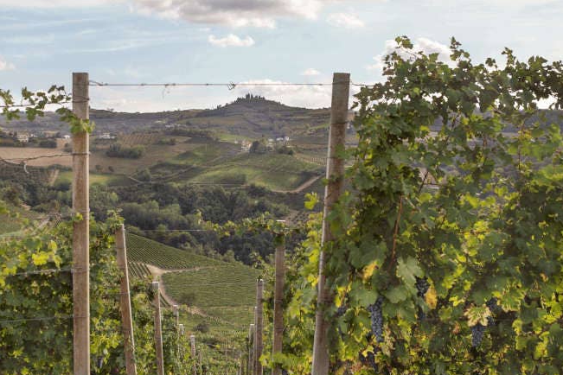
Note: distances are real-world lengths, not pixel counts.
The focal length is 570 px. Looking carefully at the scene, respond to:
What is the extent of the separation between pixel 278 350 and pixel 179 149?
8.37m

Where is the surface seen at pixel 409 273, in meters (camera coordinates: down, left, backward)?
(0.73, -1.08, -5.11)

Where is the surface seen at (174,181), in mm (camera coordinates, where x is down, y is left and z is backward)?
(-338, 6416, -33138)

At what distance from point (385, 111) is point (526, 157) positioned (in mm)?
1698

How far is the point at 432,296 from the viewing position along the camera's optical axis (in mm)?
5711

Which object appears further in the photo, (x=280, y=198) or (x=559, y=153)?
(x=280, y=198)

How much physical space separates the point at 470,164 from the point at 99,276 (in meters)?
7.00

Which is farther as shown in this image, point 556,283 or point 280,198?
point 280,198

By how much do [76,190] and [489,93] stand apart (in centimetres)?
421

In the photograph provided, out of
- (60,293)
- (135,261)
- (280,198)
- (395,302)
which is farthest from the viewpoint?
(135,261)

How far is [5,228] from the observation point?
115ft

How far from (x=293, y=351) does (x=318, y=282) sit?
476 centimetres

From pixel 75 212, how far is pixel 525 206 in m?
4.53

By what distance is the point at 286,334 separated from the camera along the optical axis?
9.58 meters

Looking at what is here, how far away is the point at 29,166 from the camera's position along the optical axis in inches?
268

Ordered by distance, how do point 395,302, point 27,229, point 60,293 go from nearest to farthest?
point 395,302, point 27,229, point 60,293

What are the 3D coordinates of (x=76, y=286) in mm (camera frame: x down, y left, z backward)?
(1065, 2209, -5946)

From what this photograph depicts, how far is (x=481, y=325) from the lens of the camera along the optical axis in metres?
7.16

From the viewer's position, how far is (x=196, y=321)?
47.8 meters

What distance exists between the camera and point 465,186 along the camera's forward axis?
555cm

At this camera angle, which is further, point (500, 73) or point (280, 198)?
point (280, 198)

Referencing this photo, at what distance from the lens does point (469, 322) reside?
629 centimetres

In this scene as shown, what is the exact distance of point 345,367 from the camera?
625cm
